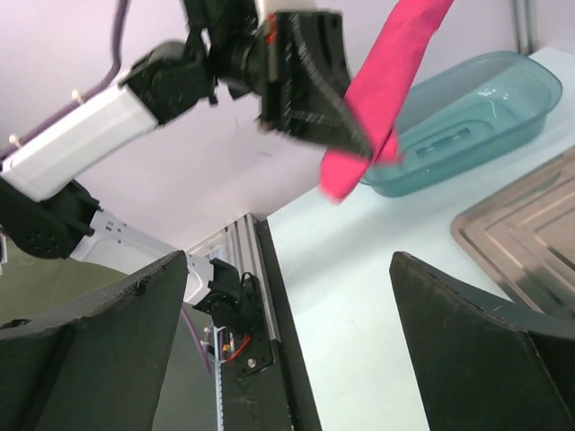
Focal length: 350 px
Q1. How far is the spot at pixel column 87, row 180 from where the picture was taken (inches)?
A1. approx. 29.8 in

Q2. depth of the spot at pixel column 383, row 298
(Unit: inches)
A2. approx. 21.9 in

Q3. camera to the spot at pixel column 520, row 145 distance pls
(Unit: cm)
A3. approx. 58.9 cm

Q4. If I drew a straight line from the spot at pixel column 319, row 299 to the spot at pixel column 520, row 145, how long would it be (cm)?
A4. approx. 43.2 cm

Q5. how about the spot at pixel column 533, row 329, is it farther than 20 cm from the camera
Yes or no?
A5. no

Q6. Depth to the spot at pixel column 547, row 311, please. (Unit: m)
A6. approx. 0.426 m

